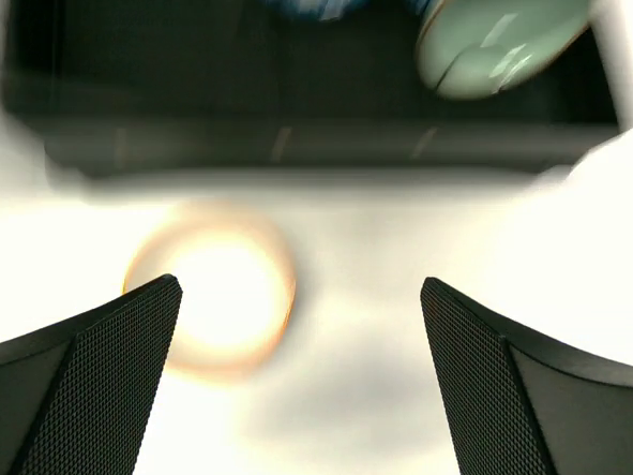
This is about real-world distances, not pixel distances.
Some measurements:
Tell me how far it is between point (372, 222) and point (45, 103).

about 24.3 cm

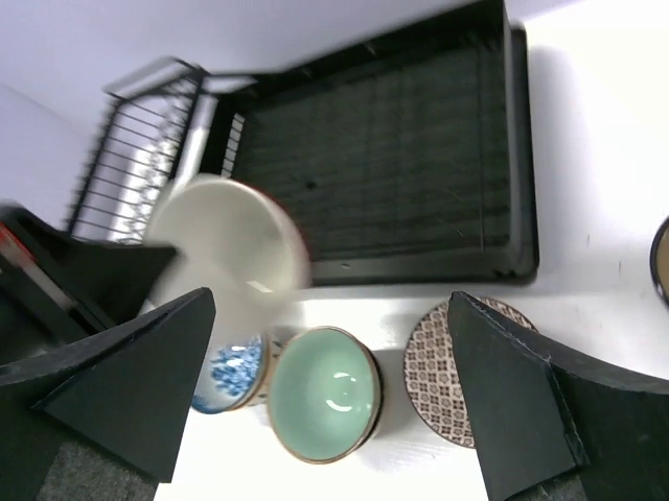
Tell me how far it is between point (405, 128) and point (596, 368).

about 45.9 cm

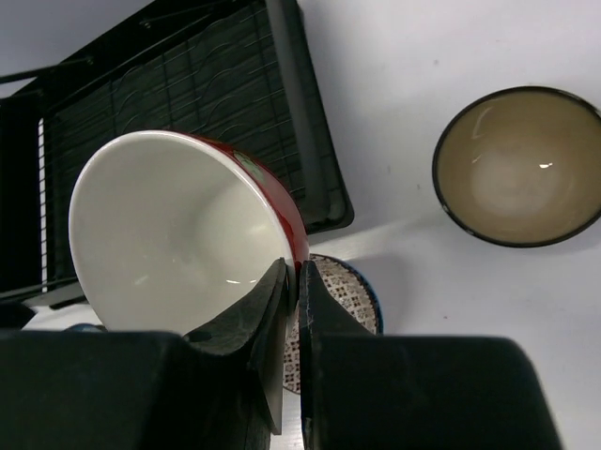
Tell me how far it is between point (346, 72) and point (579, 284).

about 30.6 cm

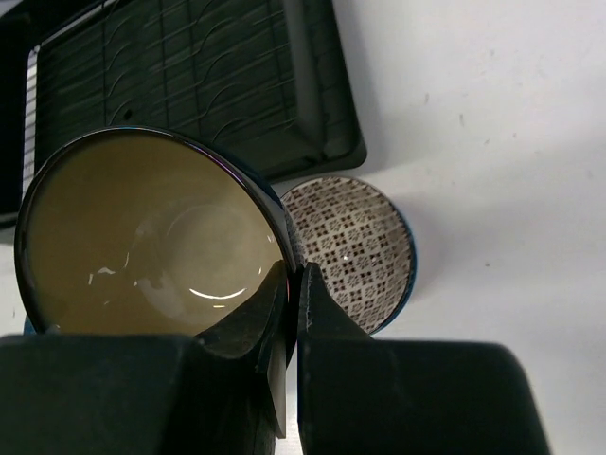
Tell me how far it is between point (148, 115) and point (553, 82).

about 40.6 cm

